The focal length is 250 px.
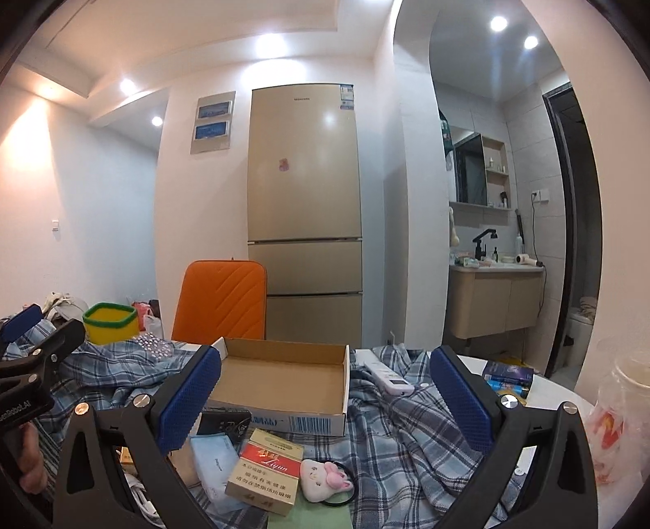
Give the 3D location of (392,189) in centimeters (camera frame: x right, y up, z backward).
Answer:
(40.5, 45.7, -144.1)

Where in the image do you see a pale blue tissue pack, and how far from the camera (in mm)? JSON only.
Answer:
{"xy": [215, 461], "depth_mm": 164}

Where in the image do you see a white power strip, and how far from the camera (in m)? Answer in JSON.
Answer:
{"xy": [384, 375], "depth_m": 0.349}

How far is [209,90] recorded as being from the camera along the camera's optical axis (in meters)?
1.497

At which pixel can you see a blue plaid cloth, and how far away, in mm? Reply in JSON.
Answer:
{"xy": [399, 419], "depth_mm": 263}

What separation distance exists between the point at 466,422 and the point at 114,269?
3.529 meters

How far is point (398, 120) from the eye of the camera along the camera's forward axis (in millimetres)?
1207

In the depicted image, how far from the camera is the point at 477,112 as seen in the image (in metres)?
1.567

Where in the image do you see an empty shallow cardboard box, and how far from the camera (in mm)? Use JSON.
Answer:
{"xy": [285, 378], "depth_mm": 381}

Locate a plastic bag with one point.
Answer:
(617, 419)

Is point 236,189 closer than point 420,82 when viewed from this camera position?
No

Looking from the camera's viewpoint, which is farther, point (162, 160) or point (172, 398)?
point (162, 160)

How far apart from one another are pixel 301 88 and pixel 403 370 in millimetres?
1285

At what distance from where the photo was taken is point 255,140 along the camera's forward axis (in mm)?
1071

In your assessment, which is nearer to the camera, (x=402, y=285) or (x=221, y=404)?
(x=221, y=404)

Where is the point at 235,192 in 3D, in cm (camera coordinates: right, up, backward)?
(-60.8, 48.9, -158.9)

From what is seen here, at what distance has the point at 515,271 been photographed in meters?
1.218

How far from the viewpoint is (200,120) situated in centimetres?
151.7

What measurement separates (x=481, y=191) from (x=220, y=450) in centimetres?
201.4

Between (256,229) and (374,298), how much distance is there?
96.3cm

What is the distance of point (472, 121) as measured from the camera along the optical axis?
1.576 meters

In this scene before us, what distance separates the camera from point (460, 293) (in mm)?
1270
